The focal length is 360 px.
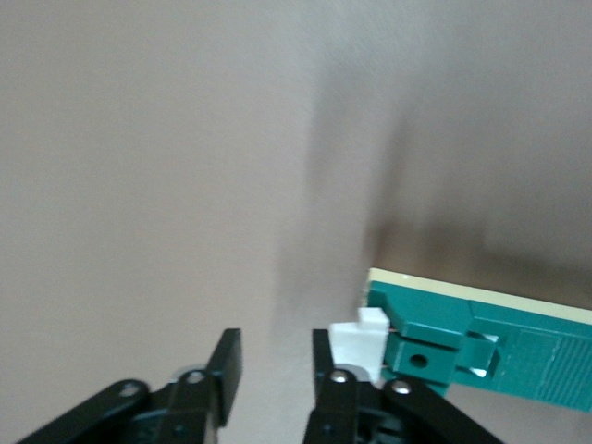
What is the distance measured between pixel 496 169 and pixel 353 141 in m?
0.071

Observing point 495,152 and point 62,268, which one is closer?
point 495,152

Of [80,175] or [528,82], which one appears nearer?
[528,82]

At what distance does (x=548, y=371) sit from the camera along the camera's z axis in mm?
169

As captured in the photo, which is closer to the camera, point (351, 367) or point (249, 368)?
point (351, 367)

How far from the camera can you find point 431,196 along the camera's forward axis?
0.185 meters

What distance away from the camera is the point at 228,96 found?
0.639ft

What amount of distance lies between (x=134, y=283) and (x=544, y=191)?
0.839 feet

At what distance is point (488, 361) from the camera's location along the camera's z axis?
17.3 cm

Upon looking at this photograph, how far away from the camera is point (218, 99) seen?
0.646ft

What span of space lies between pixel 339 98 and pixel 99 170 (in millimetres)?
161

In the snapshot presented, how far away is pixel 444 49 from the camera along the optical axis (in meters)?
0.164

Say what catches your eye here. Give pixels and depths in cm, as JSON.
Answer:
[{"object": "dark-green load switch", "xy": [481, 347], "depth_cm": 17.2}]

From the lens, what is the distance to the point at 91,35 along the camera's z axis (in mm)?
205

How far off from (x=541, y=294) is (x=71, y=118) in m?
0.293

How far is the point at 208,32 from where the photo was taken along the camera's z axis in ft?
0.616

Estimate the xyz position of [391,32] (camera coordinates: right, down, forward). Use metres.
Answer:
(0.044, -0.090, 0.167)

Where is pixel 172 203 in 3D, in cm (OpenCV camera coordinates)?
(-7.9, -1.3, 22.4)
